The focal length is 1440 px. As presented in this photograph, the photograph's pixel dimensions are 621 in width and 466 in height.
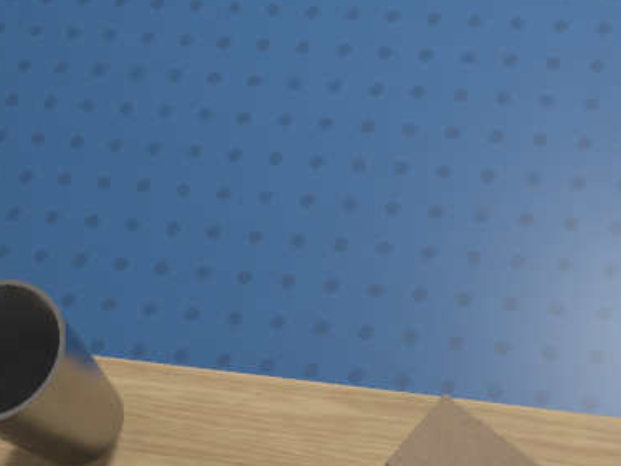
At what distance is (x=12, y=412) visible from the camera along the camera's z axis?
0.710 meters

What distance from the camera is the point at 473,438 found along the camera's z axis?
68.9 centimetres

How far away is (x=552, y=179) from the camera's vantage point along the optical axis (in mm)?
1540

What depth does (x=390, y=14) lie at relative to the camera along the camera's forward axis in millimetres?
1689
